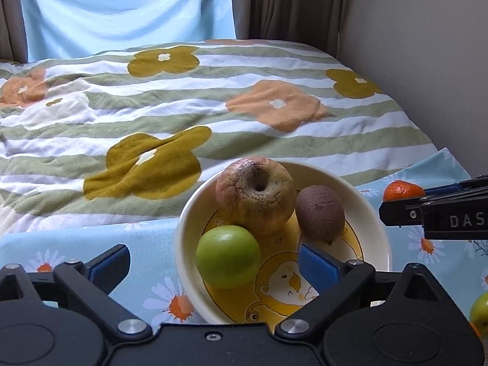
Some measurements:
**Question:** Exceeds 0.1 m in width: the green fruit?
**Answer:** No

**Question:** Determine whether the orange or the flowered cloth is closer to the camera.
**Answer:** The orange

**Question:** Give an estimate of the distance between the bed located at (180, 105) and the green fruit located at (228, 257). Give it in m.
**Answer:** 0.622 m

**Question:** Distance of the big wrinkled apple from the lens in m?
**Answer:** 0.223 m

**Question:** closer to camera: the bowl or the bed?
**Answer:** The bowl

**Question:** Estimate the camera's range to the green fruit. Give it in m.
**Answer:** 0.199 m

